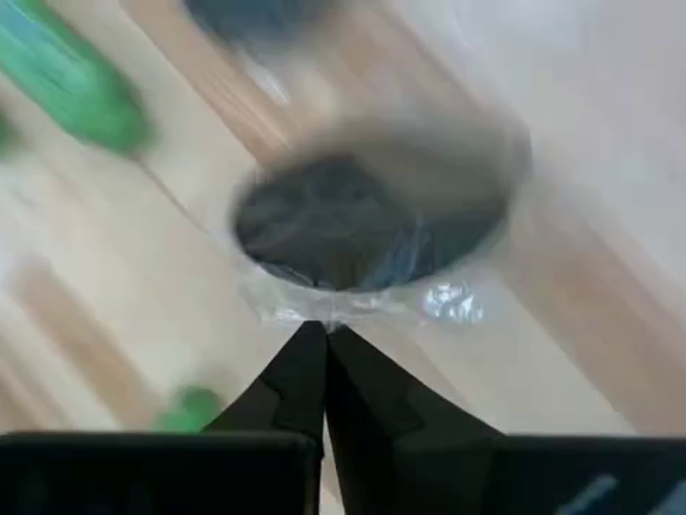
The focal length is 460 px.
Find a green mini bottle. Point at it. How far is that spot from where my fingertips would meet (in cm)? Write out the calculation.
Where the fingertips would meet: at (323, 339), depth ≈ 10.9 cm
Green mini bottle: at (42, 55), depth ≈ 22.1 cm
Ahead = object depth - fingertip depth = 22.1 - 10.9 = 11.2 cm
Right of the fingertips ≈ -12.5 cm
Down from the fingertips ≈ -11.7 cm
Distance = sqrt(ahead^2 + right^2 + down^2) = sqrt(11.2^2 + (-12.5)^2 + (-11.7)^2) = 20.5 cm
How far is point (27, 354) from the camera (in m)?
0.313
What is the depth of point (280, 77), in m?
0.206
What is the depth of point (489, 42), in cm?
17.3
